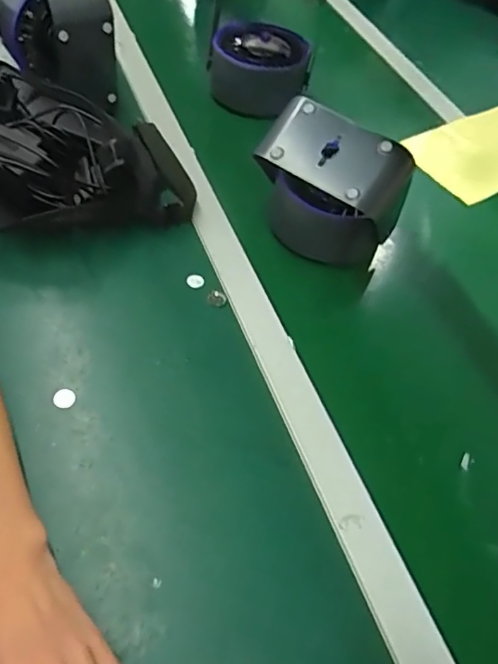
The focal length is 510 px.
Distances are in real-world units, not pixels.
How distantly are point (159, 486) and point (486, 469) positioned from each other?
293 mm

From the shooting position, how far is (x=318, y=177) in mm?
520

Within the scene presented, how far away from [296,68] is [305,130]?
0.264m

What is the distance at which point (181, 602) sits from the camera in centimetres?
37.6

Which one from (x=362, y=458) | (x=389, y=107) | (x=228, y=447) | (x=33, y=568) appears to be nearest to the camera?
(x=33, y=568)

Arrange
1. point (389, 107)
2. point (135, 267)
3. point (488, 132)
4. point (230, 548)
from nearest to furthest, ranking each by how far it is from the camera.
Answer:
point (230, 548) → point (135, 267) → point (488, 132) → point (389, 107)

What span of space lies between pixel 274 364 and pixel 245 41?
55.6 cm

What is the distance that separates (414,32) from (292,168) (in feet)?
2.703

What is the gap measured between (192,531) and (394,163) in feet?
1.267

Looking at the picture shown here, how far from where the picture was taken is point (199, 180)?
662mm

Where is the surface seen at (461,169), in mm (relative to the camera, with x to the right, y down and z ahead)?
(297, -228, 762)

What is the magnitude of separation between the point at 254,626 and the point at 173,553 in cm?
8.0

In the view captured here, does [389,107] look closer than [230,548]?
No

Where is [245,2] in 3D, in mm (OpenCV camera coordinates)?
(-10, -636, 1025)

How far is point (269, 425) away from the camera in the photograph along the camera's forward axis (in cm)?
46.8

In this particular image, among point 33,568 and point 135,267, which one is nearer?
point 33,568

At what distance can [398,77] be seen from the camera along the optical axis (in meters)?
0.921

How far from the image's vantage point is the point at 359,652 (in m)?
0.366

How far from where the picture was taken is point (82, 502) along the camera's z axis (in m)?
0.398

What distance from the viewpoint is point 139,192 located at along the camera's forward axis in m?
0.588

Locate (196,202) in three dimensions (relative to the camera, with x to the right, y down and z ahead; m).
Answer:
(-0.067, -0.160, 0.644)

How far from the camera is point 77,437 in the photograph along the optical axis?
43.2 centimetres
